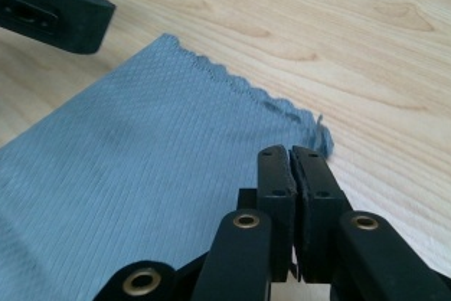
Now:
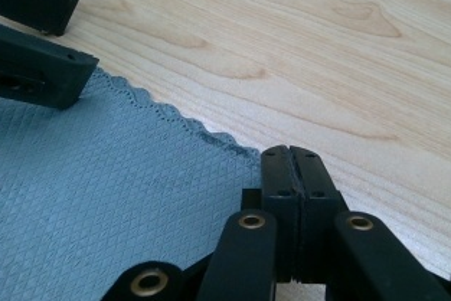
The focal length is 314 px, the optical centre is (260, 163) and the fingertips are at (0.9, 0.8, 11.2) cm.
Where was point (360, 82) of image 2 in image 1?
[396, 66]
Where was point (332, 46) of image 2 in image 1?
[373, 37]
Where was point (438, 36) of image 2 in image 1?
out of view
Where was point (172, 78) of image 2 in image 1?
[243, 59]
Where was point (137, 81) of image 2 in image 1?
[215, 60]
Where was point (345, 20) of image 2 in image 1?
[384, 17]
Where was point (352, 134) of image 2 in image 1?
[388, 104]
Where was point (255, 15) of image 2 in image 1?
[309, 12]
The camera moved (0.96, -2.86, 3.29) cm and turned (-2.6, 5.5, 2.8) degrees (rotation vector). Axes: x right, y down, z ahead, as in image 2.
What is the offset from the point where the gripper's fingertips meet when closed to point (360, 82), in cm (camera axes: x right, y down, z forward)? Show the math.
In image 1: (396, 66)
Lens distortion: small
Without the rotation = (396, 66) rotated by (2.6, -5.5, -2.8) degrees = (358, 48)
Parallax in y = 48 − 82 = -34 px
Pixels from centre = 48 − 163 = -115 px
Depth = (focal length × move down − pixels from centre × move ahead) ÷ parallax = (314 × (-2.86) − (-115) × 3.29) ÷ (-34) = (-898.04 − (-378.35)) ÷ (-34) = -519.69 ÷ (-34) = 15.3 cm
Right of the camera = (x − centre x) × depth ÷ focal length = (360 − 260) × 15.3 ÷ 314 = 4.9 cm
Down from the camera = (y − centre y) × depth ÷ focal length = (82 − 163) × 15.3 ÷ 314 = -3.9 cm
From the fingertips = (right, down, depth) − fingertips = (4.9, -3.9, 15.3) − (0.9, 0.8, 11.2) = (4.0, -4.7, 4.1) cm
Would closing now pinch that exact spot? no
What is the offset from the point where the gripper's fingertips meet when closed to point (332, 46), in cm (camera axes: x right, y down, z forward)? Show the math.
In image 1: (373, 37)
Lens distortion: small
Without the rotation = (373, 37) rotated by (2.6, -5.5, -2.8) degrees = (335, 19)
Parallax in y = 19 − 46 = -27 px
Pixels from centre = 19 − 163 = -144 px
Depth = (focal length × move down − pixels from centre × move ahead) ÷ parallax = (314 × (-2.86) − (-144) × 3.29) ÷ (-27) = (-898.04 − (-473.76)) ÷ (-27) = -424.28 ÷ (-27) = 15.7 cm
Right of the camera = (x − centre x) × depth ÷ focal length = (332 − 260) × 15.7 ÷ 314 = 3.6 cm
Down from the camera = (y − centre y) × depth ÷ focal length = (46 − 163) × 15.7 ÷ 314 = -5.8 cm
From the fingertips = (right, down, depth) − fingertips = (3.6, -5.8, 15.7) − (0.9, 0.8, 11.2) = (2.7, -6.6, 4.5) cm
Would closing now pinch that exact spot? no
